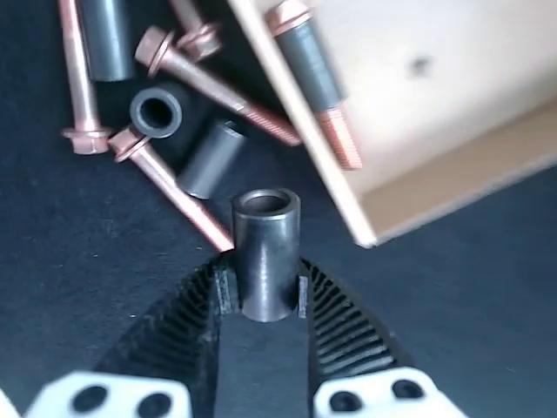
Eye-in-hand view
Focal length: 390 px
The distance from the camera to the cardboard box at (383, 122) is 179mm.
Comparing how far the dark sleeve at (265, 248) and the spot at (259, 147) are from the camera, the farther is the spot at (259, 147).
The camera sees the spot at (46, 60) at a depth of 159mm.
In camera coordinates, the spot at (429, 287) has a depth of 225mm.
The vector from the cardboard box at (383, 122) to the dark sleeve at (265, 248) has a length of 97mm.
A string stretched from the spot at (306, 232) to the spot at (283, 307) would measure 82mm.
